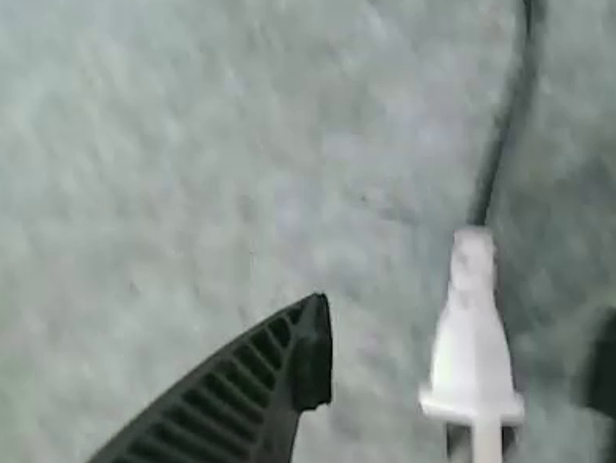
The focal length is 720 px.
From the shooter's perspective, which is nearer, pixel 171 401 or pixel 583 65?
pixel 171 401

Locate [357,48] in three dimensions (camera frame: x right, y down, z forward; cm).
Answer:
(1.3, -4.8, 18.5)

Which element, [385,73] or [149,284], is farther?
[149,284]

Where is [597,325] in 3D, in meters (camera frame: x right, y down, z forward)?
(0.060, 0.020, 0.147)

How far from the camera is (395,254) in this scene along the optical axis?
175 mm

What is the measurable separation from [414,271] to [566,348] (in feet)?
0.129

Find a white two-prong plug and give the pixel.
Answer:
[474, 355]

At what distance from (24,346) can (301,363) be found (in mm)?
167

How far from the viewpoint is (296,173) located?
0.194 m

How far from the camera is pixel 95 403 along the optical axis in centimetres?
23.1

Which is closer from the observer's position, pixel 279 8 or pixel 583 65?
pixel 583 65

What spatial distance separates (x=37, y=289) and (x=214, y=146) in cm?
8.6

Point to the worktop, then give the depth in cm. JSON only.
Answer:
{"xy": [108, 62], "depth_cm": 24.0}

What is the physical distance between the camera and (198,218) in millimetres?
212

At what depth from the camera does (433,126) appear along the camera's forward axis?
0.562ft

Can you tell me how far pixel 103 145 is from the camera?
23.8 centimetres

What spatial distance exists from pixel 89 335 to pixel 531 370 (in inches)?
5.58

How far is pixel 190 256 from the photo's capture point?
213 mm

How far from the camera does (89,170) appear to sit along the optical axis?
0.241m
